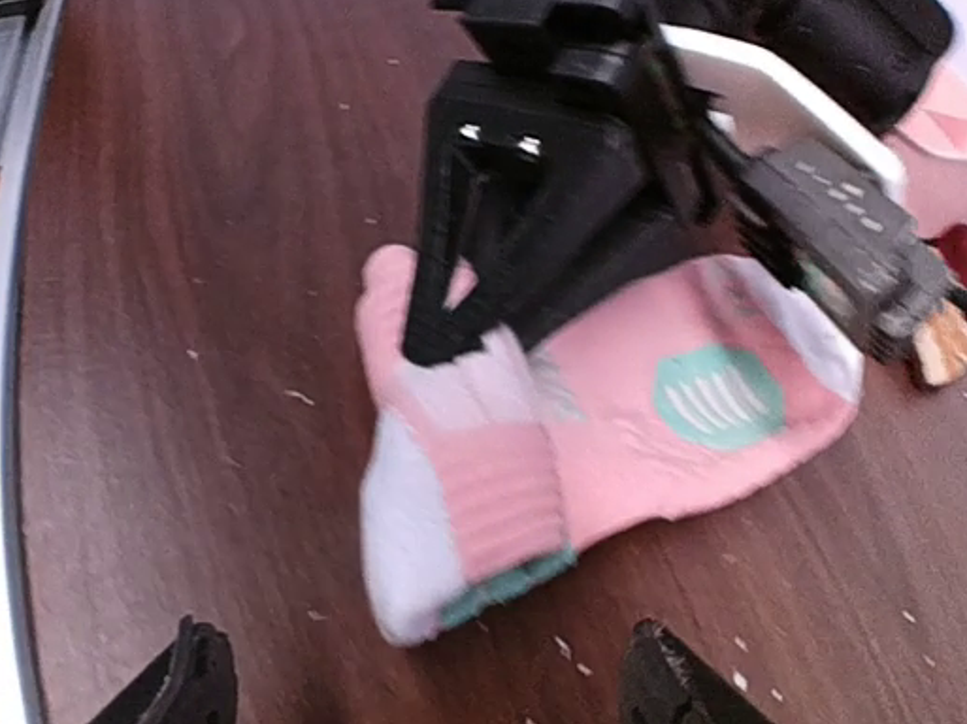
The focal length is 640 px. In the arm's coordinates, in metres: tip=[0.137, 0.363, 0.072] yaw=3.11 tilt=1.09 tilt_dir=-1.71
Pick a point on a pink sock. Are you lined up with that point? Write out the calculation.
Pink sock: at (688, 391)
Where the gripper would land if lowered vertically: (375, 690)
Offset right in the image ≈ 0.104 m
Offset up in the image ≈ 0.091 m
Image right, in the arm's axes = (cos(yaw), sin(yaw)) = (cos(3.11), sin(3.11)) = (-1.000, 0.032)
Image up, in the arm's axes = (-sin(yaw), cos(yaw)) = (-0.032, -1.000)
Move = offset right × image right + offset up × image up = 0.104 × (-1.000, 0.032) + 0.091 × (-0.032, -1.000) = (-0.107, -0.088) m
New position = tip + move = (0.137, 0.363) + (-0.107, -0.088) = (0.030, 0.275) m
Length of the move = √((-0.107)² + (-0.088)²) = 0.139 m
Lined up (within 0.02 m)? 0.139 ≥ 0.02, so no
